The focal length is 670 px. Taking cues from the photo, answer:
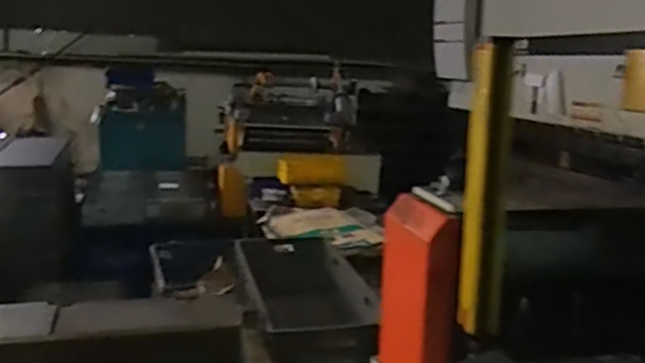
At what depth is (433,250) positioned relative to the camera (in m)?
1.372

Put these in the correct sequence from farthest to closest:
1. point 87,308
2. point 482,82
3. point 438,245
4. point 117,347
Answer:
point 87,308 > point 117,347 > point 438,245 > point 482,82

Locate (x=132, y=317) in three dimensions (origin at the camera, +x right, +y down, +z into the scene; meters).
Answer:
(-0.760, 0.542, 2.694)

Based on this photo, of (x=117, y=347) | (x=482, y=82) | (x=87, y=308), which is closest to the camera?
(x=482, y=82)

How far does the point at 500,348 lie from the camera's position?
144.8cm

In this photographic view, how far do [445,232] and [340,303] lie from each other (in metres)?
1.058

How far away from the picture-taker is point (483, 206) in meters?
1.132

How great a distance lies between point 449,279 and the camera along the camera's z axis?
4.492 feet

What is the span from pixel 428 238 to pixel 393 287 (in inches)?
8.84

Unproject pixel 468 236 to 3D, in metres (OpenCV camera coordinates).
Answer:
(0.252, 0.094, 1.159)

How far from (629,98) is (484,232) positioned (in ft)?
1.039

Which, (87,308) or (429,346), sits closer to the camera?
(429,346)

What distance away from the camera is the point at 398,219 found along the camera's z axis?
1.528 m

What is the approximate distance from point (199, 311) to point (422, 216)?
1.659 metres

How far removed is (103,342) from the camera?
1.814 metres

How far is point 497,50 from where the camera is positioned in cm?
106.8

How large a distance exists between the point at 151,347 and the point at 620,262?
119.6 centimetres

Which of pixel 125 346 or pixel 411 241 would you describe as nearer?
pixel 411 241

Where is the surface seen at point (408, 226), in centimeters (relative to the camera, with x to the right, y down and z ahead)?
(18.6, 9.7, 146.0)

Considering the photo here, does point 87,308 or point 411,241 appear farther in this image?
point 87,308

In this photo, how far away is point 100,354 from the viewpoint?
1750mm

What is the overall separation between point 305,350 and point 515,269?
0.822 metres

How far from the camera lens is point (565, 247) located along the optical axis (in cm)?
145.9
